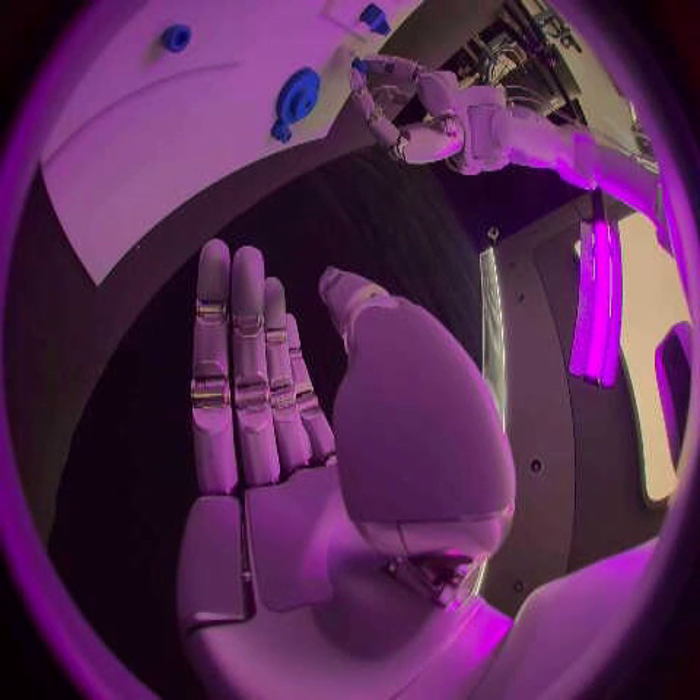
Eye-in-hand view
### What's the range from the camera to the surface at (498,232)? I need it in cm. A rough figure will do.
Looks like 203 cm.

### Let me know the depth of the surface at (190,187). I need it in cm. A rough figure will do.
Close to 13 cm.

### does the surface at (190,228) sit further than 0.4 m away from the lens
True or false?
false

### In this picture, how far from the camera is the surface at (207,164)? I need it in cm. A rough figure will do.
Around 13 cm.

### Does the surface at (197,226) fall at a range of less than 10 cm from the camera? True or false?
false

